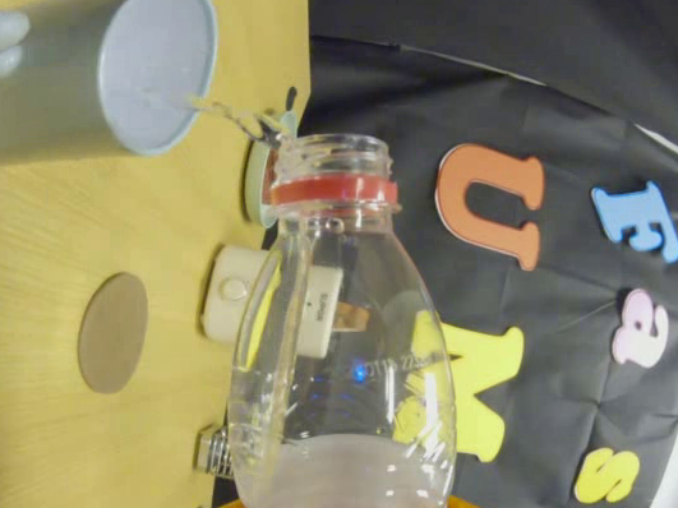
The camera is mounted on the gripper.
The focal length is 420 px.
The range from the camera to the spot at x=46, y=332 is 18 centimeters.
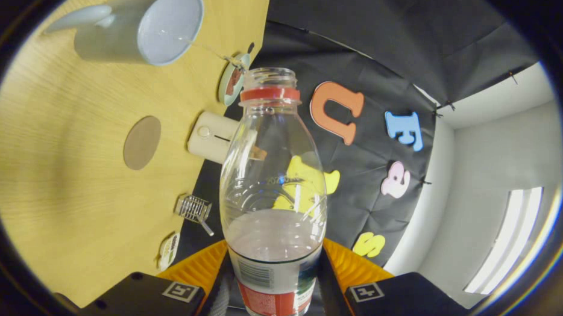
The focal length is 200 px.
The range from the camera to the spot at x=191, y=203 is 52 centimeters.
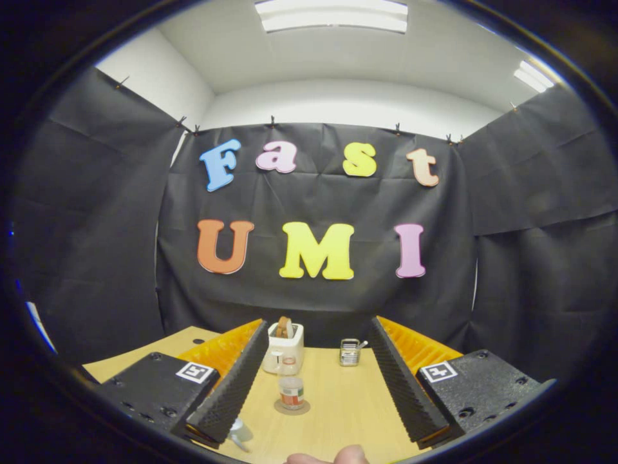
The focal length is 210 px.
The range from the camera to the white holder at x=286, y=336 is 63 centimeters.
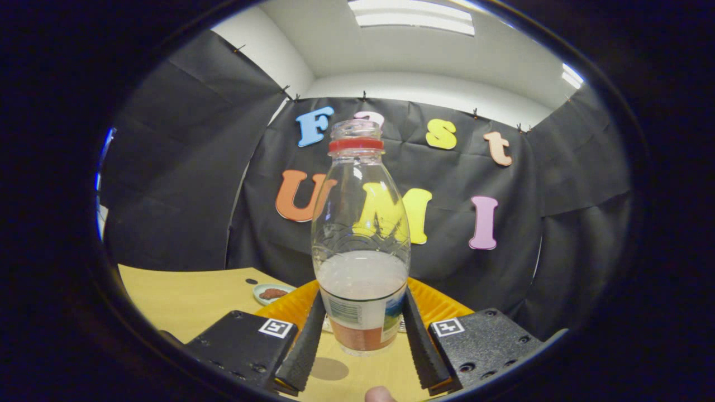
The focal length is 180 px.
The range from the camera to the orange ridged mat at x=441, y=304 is 9 centimeters.
